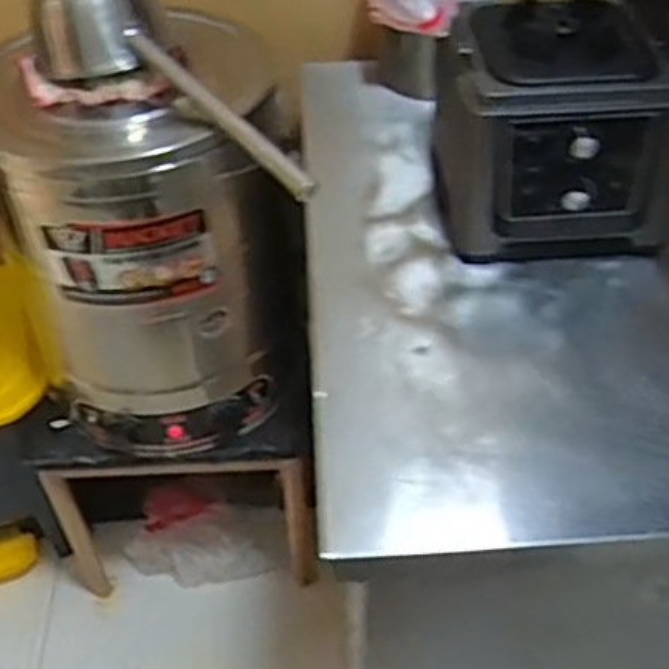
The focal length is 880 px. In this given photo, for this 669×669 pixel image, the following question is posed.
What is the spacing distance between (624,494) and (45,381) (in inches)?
32.47

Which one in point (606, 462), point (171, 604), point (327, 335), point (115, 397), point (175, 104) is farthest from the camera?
point (171, 604)

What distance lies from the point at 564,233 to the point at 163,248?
452 millimetres

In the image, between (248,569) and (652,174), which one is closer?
(652,174)

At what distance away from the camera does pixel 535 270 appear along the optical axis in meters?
0.939

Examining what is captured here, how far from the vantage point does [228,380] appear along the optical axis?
1.236 m

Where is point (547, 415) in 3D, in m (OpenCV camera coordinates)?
(0.193, 0.073, 0.798)

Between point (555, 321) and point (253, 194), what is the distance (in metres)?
0.426

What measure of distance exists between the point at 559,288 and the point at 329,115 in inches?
16.15

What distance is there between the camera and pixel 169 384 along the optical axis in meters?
1.214

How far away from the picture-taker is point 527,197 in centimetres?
89.7

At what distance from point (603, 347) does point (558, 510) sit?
7.45 inches

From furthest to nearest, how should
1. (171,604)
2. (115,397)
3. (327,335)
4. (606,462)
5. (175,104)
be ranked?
(171,604), (115,397), (175,104), (327,335), (606,462)

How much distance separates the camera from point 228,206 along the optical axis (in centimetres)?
111.4

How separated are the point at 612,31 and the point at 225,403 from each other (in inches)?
26.52

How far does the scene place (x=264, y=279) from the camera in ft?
3.824

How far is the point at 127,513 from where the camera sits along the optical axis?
1.535 metres

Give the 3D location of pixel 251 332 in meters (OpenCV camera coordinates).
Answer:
(-0.112, -0.005, 1.207)

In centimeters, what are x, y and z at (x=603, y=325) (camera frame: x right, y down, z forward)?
(27.1, -0.9, 87.9)

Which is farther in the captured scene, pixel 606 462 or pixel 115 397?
pixel 115 397

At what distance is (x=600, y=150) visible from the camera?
862mm

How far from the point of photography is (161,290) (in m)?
1.033

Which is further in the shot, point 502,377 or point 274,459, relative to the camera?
point 274,459
